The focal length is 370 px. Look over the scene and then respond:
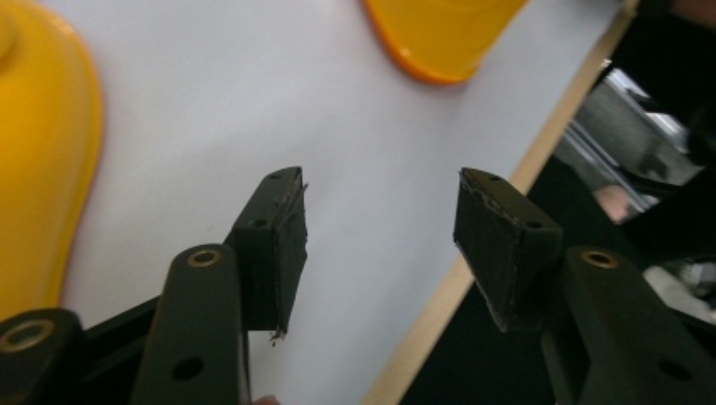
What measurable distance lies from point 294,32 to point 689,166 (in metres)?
1.862

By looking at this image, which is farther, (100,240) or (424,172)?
(424,172)

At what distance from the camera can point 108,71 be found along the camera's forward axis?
6.44 inches

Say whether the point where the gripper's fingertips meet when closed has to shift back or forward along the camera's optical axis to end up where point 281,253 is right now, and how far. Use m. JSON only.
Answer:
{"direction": "back", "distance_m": 0.026}

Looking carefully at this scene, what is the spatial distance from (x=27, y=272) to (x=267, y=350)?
87 millimetres

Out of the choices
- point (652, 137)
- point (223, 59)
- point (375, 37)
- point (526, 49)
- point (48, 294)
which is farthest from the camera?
point (652, 137)

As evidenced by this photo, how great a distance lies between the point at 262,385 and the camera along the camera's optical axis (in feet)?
0.487

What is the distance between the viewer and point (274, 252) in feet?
0.257

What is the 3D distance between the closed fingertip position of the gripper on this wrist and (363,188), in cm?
8.2

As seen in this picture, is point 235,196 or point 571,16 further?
point 571,16

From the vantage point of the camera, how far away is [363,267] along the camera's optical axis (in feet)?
0.582

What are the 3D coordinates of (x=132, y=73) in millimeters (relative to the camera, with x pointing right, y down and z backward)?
(-103, -59, -167)

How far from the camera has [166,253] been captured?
151 mm

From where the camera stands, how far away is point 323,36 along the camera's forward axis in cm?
20.9

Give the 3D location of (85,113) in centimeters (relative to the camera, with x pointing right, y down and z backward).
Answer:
(-10.6, -3.5, -14.1)

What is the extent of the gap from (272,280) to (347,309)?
0.096 meters

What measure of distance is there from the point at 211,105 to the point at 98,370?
140mm

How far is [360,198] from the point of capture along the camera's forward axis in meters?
0.187

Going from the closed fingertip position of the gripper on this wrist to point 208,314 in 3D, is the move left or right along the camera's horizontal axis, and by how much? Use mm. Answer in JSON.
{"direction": "left", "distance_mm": 29}

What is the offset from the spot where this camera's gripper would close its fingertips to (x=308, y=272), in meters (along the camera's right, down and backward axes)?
(-0.028, 0.037, -0.060)

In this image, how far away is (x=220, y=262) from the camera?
7.2cm

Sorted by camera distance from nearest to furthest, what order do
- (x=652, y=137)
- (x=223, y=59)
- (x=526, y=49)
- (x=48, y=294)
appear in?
(x=48, y=294) → (x=223, y=59) → (x=526, y=49) → (x=652, y=137)

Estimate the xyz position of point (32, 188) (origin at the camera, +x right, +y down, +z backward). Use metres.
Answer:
(-0.105, -0.005, -0.118)

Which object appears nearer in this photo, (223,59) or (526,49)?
(223,59)

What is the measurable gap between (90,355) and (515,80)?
0.271 m

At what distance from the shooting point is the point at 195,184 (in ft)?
0.533

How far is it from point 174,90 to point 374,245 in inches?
4.74
